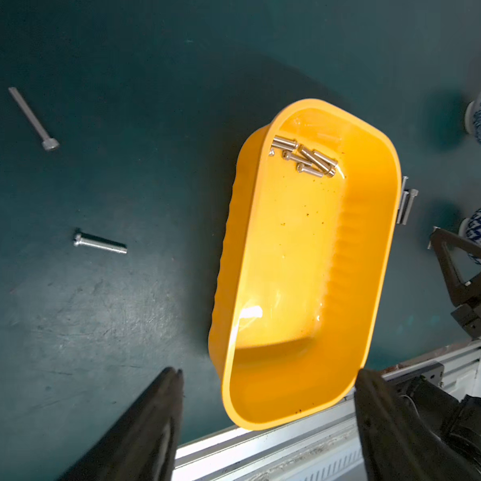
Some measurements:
The three-part move needed to put the fingertips on the screw at pixel <50, 144> is 13.4 cm left, 6.0 cm up and 10.7 cm forward.
